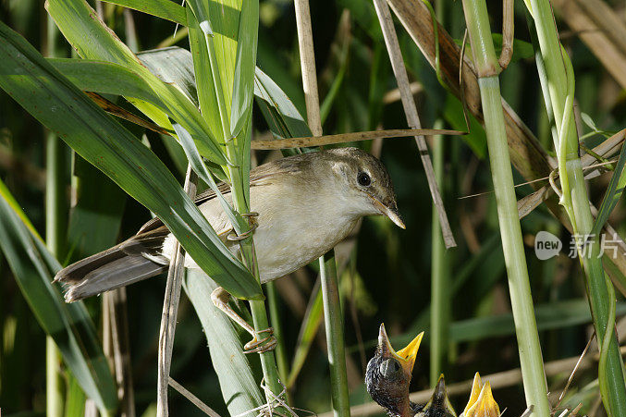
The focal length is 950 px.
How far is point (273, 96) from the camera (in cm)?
38.6
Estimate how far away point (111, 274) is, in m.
0.407
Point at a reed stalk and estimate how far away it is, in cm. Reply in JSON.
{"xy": [241, 211], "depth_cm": 33.5}
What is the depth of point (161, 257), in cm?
41.9
